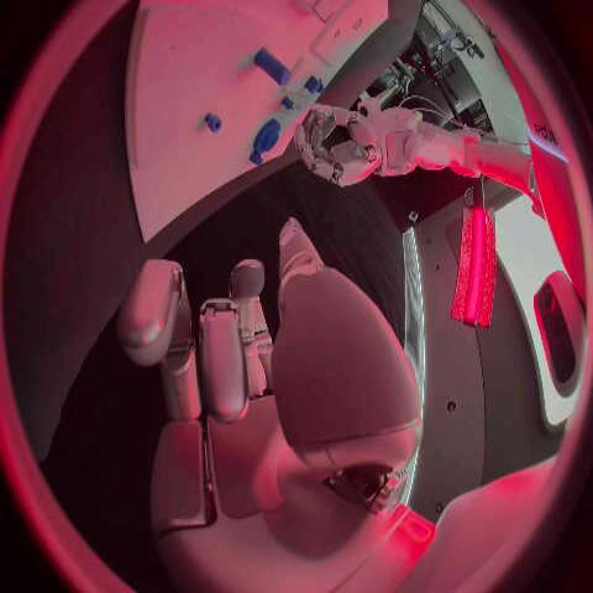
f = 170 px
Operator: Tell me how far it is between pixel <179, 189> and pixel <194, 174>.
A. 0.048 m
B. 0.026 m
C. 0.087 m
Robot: B
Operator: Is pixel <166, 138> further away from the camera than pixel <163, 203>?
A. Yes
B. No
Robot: B
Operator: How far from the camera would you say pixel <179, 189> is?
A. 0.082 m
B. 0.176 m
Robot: B
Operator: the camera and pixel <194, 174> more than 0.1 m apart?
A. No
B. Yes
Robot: B
